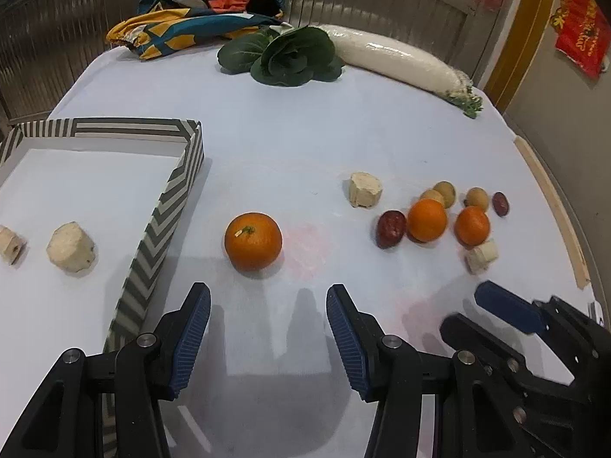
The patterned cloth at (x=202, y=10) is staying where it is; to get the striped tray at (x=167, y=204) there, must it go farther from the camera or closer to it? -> Farther.
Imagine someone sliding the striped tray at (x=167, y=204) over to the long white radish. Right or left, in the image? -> Right.
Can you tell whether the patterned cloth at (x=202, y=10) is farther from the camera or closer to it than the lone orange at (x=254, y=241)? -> Farther.
